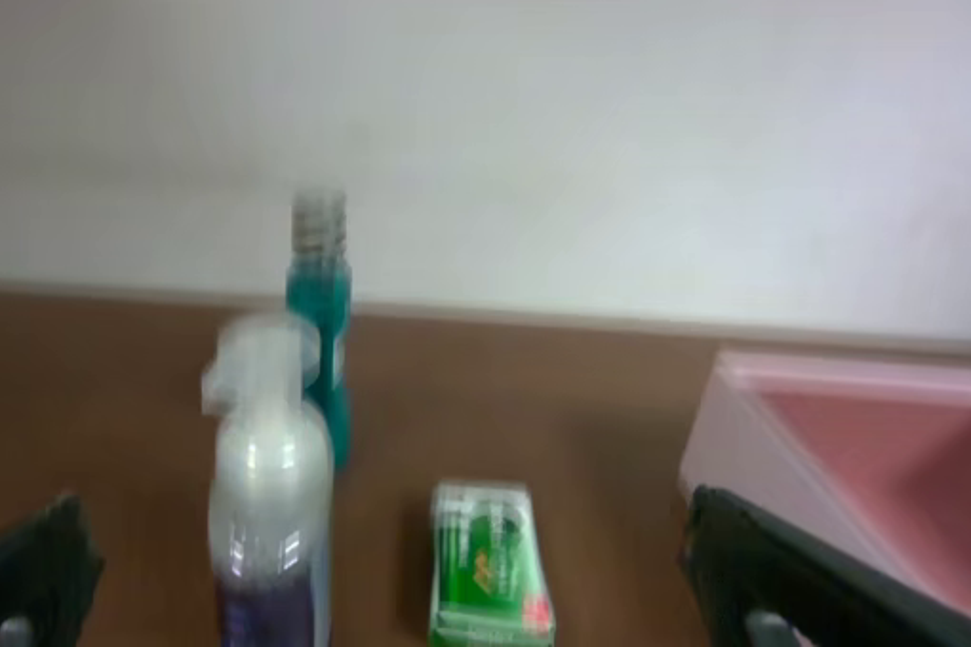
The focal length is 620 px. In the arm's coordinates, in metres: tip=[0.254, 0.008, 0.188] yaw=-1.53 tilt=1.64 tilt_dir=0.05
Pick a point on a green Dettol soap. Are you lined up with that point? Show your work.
Green Dettol soap: at (492, 606)
Spot straight below the gripper: below the image
Offset right in the image ≈ 0.056 m
Offset up in the image ≈ 0.134 m
Image right, in the arm's axes = (cos(yaw), sin(yaw)) = (cos(-1.53), sin(-1.53)) = (0.041, -0.999)
Image up, in the arm's axes = (-sin(yaw), cos(yaw)) = (0.999, 0.041)
Move = offset right * image right + offset up * image up = 0.056 * (0.041, -0.999) + 0.134 * (0.999, 0.041) = (0.136, -0.050) m
Goal = tip + move = (0.254, 0.008) + (0.136, -0.050) = (0.390, -0.042) m
Length of the move = sqrt(0.136^2 + (-0.050)^2) = 0.145 m
Lined up (within 0.02 m)? 0.145 >= 0.02, so no
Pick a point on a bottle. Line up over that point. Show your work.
Bottle: at (271, 491)
Spot straight below the gripper: below the image
Offset right in the image ≈ -0.037 m
Offset up in the image ≈ 0.092 m
Image right, in the arm's axes = (cos(yaw), sin(yaw)) = (cos(-1.53), sin(-1.53)) = (0.041, -0.999)
Image up, in the arm's axes = (-sin(yaw), cos(yaw)) = (0.999, 0.041)
Move = offset right * image right + offset up * image up = -0.037 * (0.041, -0.999) + 0.092 * (0.999, 0.041) = (0.090, 0.041) m
Goal = tip + move = (0.254, 0.008) + (0.090, 0.041) = (0.344, 0.049) m
Length of the move = sqrt(0.090^2 + 0.041^2) = 0.099 m
Already lined up (within 0.02 m)? 0.099 >= 0.02, so no
